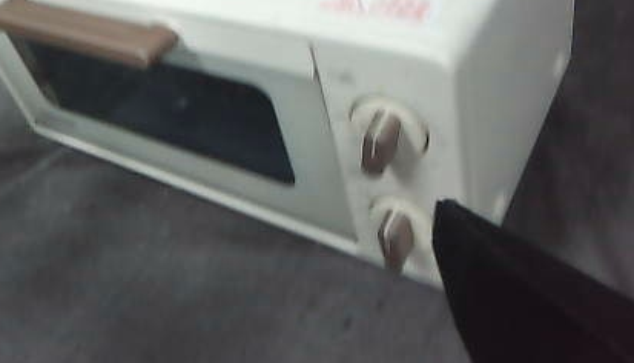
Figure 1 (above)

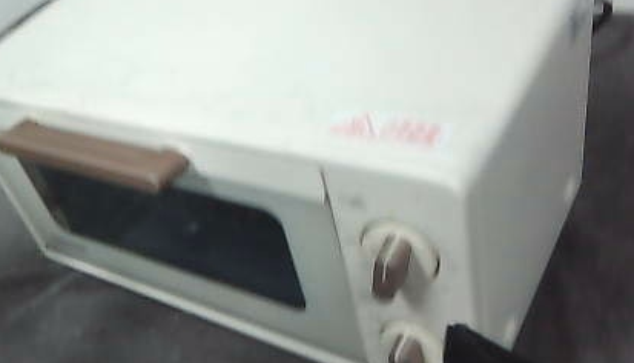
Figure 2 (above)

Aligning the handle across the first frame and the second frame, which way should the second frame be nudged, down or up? Up.
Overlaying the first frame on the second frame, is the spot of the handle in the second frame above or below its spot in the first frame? Below.
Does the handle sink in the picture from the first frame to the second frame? Yes.
